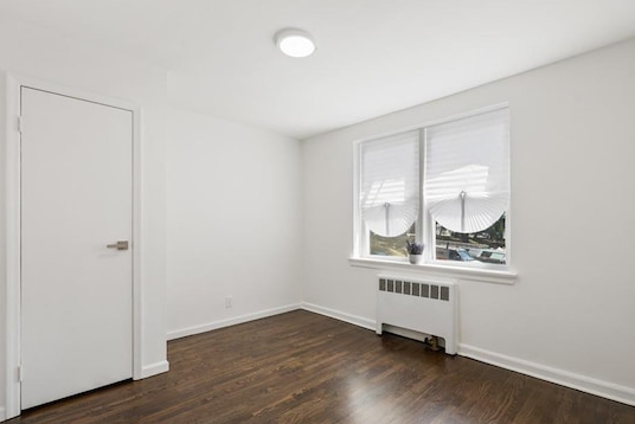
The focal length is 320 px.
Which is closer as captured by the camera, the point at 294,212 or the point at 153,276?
the point at 153,276

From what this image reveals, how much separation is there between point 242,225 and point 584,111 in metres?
3.55

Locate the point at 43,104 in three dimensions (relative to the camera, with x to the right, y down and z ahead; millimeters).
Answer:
(-1812, -704, 2232)

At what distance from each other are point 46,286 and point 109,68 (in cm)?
161

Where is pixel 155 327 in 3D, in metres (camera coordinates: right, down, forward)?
(-1.32, 0.95, 2.64)

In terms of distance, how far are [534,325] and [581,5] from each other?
2.21 meters

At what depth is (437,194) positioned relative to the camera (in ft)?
10.9

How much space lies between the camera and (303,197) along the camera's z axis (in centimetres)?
478

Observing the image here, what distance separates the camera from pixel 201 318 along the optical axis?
3.69m

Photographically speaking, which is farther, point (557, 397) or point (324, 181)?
point (324, 181)

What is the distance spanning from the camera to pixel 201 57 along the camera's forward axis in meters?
2.55

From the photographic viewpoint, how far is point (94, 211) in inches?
94.0

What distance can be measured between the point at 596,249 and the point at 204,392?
302 centimetres

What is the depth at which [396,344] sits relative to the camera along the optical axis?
3222 mm

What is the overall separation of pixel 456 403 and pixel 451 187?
6.36 ft

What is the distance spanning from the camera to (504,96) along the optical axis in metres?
2.78

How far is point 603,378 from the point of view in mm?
2158

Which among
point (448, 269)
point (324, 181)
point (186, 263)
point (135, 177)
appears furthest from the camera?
point (324, 181)

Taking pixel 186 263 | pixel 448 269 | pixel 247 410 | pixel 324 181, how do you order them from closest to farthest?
pixel 247 410, pixel 448 269, pixel 186 263, pixel 324 181

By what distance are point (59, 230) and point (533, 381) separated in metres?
3.62

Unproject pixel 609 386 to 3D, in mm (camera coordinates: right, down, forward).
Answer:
(2034, 1218, 2121)

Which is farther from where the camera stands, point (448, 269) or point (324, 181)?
point (324, 181)

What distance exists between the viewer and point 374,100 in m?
3.30
